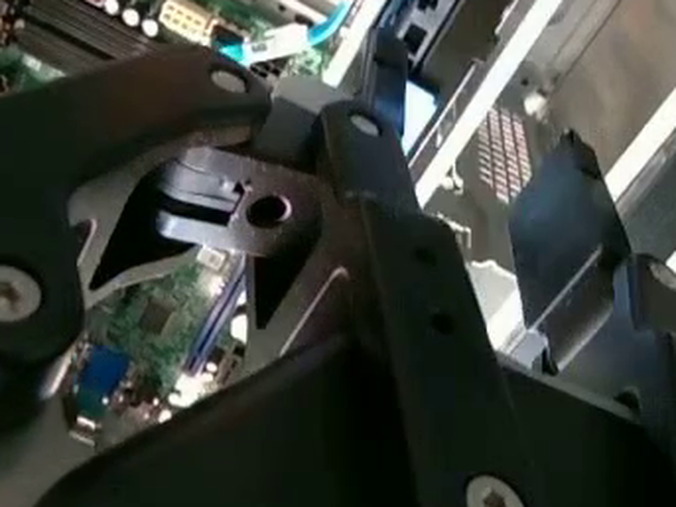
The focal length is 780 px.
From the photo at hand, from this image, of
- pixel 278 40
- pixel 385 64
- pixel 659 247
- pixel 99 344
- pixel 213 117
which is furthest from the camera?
pixel 99 344

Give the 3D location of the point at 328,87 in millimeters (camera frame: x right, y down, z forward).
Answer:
(-1, -27, 127)

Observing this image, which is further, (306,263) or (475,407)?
(306,263)

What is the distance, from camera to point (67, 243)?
76mm

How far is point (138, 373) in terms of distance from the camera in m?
0.47

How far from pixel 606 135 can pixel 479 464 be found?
0.769 ft

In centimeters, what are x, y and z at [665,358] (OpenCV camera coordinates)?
(4.1, 1.3, 9.6)

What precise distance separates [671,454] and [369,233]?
0.134ft

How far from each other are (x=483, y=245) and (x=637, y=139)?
61mm

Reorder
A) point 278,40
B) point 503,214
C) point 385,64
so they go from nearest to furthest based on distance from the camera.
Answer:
point 385,64, point 503,214, point 278,40

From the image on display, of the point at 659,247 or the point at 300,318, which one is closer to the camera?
the point at 300,318

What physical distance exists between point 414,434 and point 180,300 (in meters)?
0.38

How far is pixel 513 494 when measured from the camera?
6.8cm

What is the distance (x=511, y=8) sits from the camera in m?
0.20

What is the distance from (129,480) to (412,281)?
0.117 feet

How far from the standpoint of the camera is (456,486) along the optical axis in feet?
0.22

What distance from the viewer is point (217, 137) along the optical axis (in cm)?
10.2

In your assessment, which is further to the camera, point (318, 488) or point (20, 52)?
point (20, 52)

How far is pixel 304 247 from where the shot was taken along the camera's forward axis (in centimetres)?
11.2

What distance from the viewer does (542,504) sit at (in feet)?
0.22

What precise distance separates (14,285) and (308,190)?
0.05 m

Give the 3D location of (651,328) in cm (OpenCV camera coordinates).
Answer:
(4.3, 1.0, 10.5)

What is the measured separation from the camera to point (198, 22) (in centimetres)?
34.1
